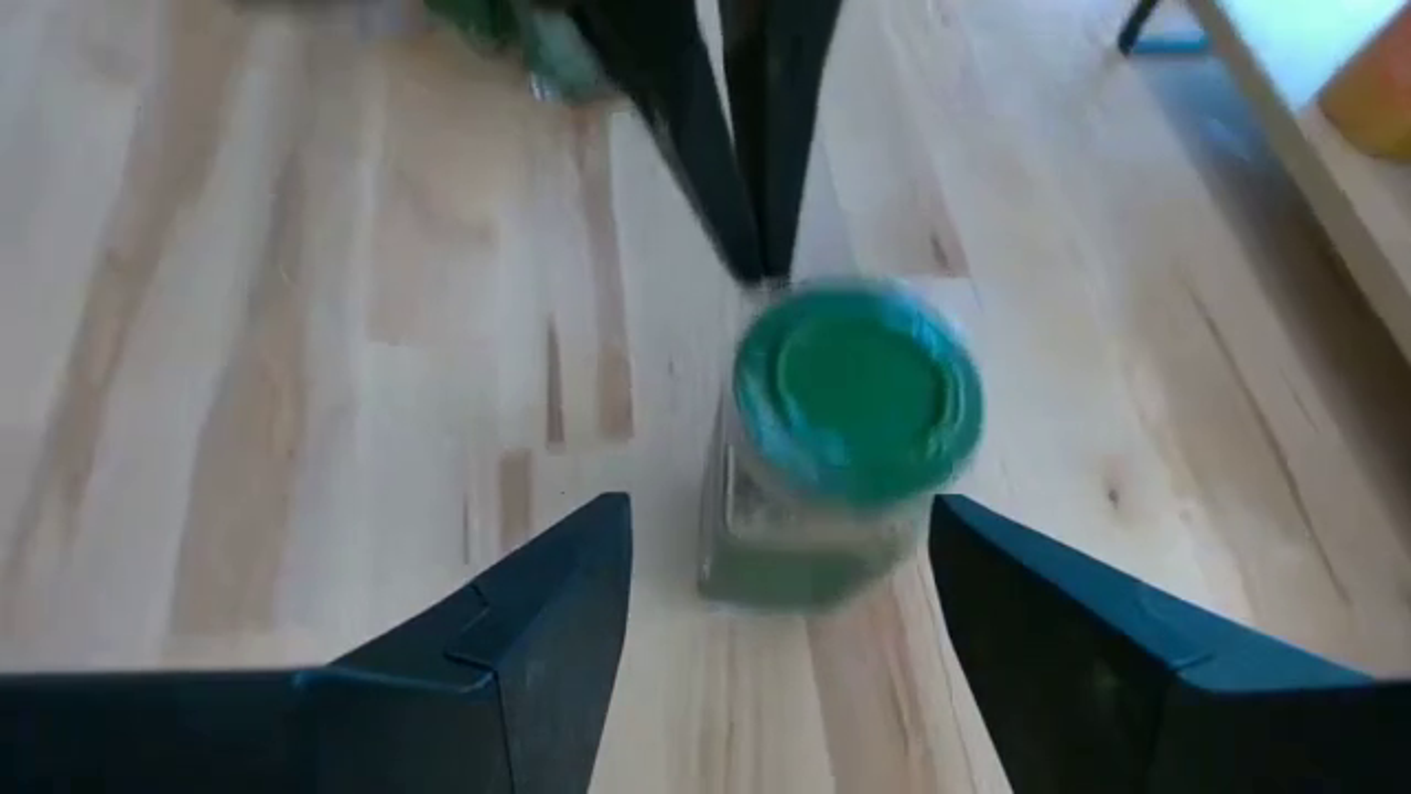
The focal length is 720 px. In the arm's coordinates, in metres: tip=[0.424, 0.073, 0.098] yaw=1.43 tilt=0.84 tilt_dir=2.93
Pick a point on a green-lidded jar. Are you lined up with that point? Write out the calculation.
Green-lidded jar: pixel (849, 406)
Where the gripper would land, going straight down: (726, 639)
Error right in the picture ≈ 0.011 m
Error up in the picture ≈ 0.021 m
Picture right, in the arm's axes = (cos(yaw), sin(yaw)) = (cos(1.43), sin(1.43)) = (0.140, 0.990)
Picture up, in the arm's axes = (-sin(yaw), cos(yaw)) = (-0.990, 0.140)
Move = error right × picture right + error up × picture up = 0.011 × (0.140, 0.990) + 0.021 × (-0.990, 0.140) = (-0.019, 0.014) m
New position = tip + move = (0.424, 0.073) + (-0.019, 0.014) = (0.405, 0.087) m
Length of the move = √((-0.019)² + 0.014²) = 0.024 m
Lined up (within 0.02 m)? 0.024 ≥ 0.02, so no
